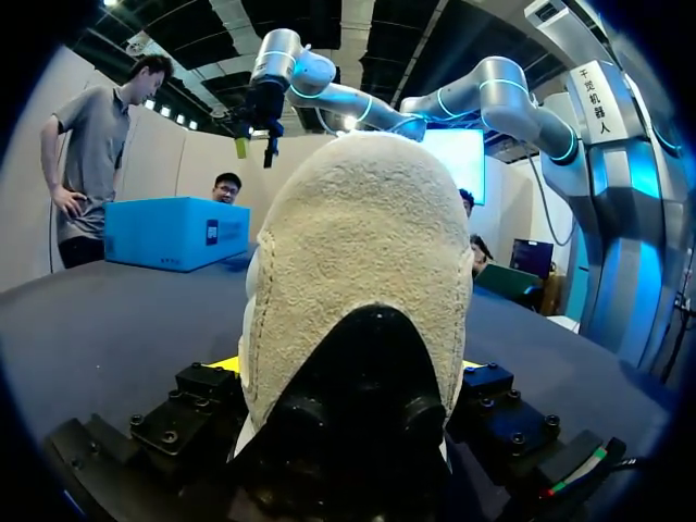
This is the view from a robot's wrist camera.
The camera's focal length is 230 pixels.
in the picture how much farther away pixel [277, 160] is than pixel [370, 164]
Tell me briefly.
About 2.31 meters further away.
in the picture how much farther away pixel [199, 230] is than pixel [430, 248]
Tell me briefly.
About 0.32 meters further away.
in the picture how much farther away pixel [256, 143] is than pixel [188, 132]
Tell me briefly.
About 0.62 meters further away.
Camera-to-pixel [496, 177] range? Tell me briefly.
Roughly 2.07 meters.
